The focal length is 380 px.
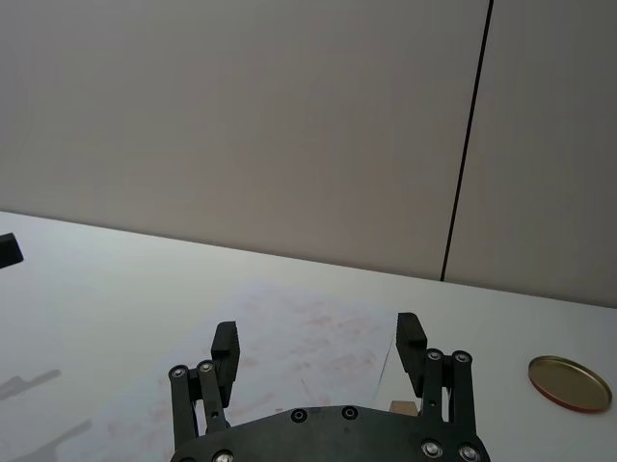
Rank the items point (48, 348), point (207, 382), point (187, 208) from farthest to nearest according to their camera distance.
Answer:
point (187, 208) → point (48, 348) → point (207, 382)

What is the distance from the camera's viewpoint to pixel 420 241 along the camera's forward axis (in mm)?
516

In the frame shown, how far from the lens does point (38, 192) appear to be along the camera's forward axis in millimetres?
672

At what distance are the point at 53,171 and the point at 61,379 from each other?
0.435 m

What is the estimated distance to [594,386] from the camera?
1.145 ft

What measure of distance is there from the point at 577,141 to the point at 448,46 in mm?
180

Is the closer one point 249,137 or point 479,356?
point 479,356

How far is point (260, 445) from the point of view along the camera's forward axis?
9.7 centimetres

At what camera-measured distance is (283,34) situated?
0.462 meters

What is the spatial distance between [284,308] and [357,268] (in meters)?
0.149

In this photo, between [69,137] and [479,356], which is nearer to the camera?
[479,356]

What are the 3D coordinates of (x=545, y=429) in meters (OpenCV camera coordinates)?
(0.196, 0.164, 0.310)

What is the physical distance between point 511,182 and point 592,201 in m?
0.092

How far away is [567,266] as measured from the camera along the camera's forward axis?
18.75 inches

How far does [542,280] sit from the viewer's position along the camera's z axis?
49.2cm

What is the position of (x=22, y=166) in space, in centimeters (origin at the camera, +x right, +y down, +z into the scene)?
(-49.7, -11.4, 65.7)

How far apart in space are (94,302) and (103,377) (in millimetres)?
137

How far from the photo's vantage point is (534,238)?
0.474 m

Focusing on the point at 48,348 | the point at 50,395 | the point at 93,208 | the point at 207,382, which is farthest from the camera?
the point at 93,208

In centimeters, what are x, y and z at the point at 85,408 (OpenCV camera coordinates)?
(-18.7, 14.9, 31.6)

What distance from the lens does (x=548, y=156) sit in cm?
43.5

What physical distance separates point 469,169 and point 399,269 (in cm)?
16.6
